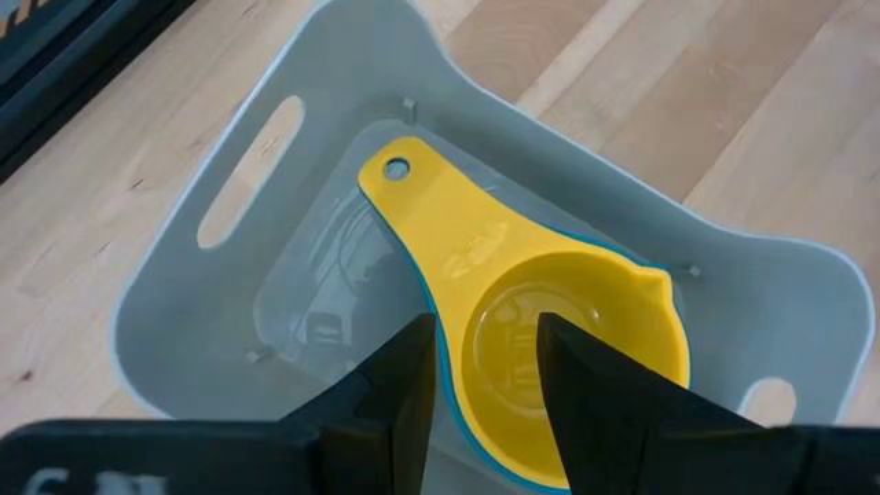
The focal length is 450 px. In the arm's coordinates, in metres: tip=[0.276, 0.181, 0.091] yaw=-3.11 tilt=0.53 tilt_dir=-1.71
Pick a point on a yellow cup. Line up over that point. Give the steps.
Yellow cup: pixel (505, 270)
Spot straight below the gripper: (464, 329)
Error right in the picture ≈ 0.014 m
Error up in the picture ≈ 0.020 m
Picture right, in the arm's axes = (cos(yaw), sin(yaw)) = (cos(-3.11), sin(-3.11)) = (-1.000, -0.032)
Picture up, in the arm's axes = (-sin(yaw), cos(yaw)) = (0.032, -1.000)
Move = error right × picture right + error up × picture up = 0.014 × (-1.000, -0.032) + 0.020 × (0.032, -1.000) = (-0.013, -0.020) m
Target = tip + move = (0.276, 0.181) + (-0.013, -0.020) = (0.263, 0.161) m
Length of the move = √((-0.013)² + (-0.020)²) = 0.024 m
Lined up before the move (within 0.02 m)? 0.024 ≥ 0.02, so no
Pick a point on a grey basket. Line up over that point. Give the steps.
Grey basket: pixel (285, 289)
Spot straight below the gripper: (464, 329)
Error right in the picture ≈ -0.072 m
Error up in the picture ≈ 0.017 m
Picture right, in the arm's axes = (cos(yaw), sin(yaw)) = (cos(-3.11), sin(-3.11)) = (-1.000, -0.032)
Picture up, in the arm's axes = (-sin(yaw), cos(yaw)) = (0.032, -1.000)
Move = error right × picture right + error up × picture up = -0.072 × (-1.000, -0.032) + 0.017 × (0.032, -1.000) = (0.073, -0.015) m
Target = tip + move = (0.276, 0.181) + (0.073, -0.015) = (0.349, 0.166) m
Length of the move = √(0.073² + (-0.015)²) = 0.075 m
Lined up before the move (within 0.02 m)? 0.075 ≥ 0.02, so no
